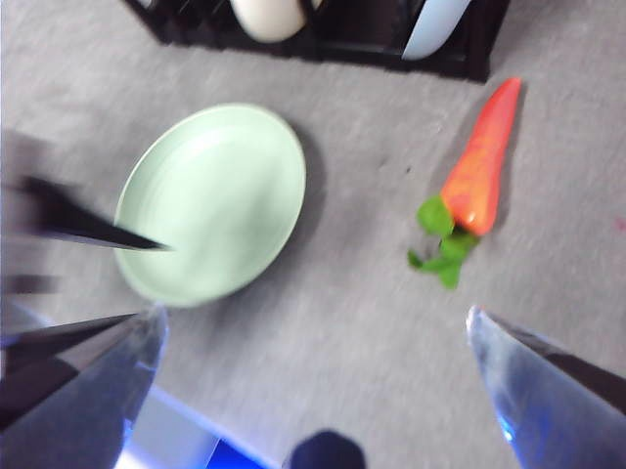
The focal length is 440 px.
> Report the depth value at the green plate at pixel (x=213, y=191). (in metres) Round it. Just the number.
0.44
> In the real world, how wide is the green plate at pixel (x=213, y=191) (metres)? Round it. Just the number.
0.21
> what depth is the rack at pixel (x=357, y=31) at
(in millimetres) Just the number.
442
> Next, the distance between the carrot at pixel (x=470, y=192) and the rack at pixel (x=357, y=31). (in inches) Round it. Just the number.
9
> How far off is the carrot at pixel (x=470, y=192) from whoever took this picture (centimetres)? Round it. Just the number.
31
